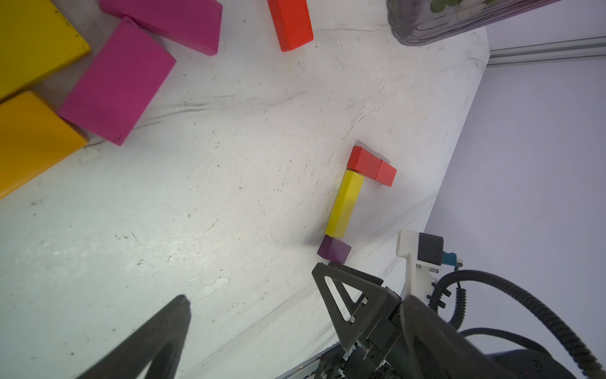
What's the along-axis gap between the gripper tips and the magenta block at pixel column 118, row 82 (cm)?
Approx. 6.6cm.
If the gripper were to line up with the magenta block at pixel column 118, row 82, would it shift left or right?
Left, no doubt.
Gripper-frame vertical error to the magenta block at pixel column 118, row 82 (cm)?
Move 8.3cm up.
